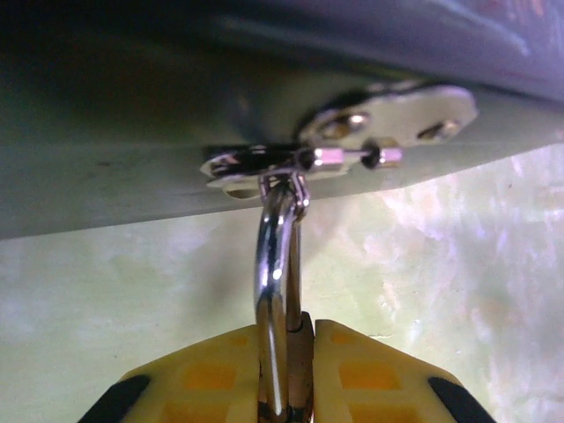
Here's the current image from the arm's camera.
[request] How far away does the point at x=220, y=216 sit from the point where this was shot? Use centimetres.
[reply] About 11.5 centimetres.
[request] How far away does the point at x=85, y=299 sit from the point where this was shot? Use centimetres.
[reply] About 9.0 centimetres.
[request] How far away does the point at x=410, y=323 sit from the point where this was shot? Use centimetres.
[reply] About 16.4 centimetres.
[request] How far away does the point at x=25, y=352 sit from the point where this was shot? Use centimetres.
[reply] About 8.1 centimetres.
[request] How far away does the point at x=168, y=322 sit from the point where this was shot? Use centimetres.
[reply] About 10.1 centimetres.
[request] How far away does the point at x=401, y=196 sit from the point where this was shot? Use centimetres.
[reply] About 17.4 centimetres.
